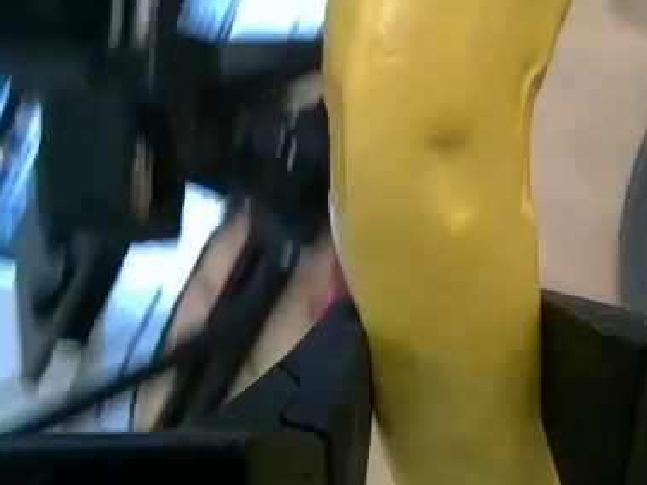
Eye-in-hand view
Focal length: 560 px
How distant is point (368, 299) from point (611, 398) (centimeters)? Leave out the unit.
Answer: 3.7
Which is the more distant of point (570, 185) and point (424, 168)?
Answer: point (570, 185)
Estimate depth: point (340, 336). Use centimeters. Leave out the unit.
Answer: 8.3
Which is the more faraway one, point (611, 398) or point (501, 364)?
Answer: point (501, 364)
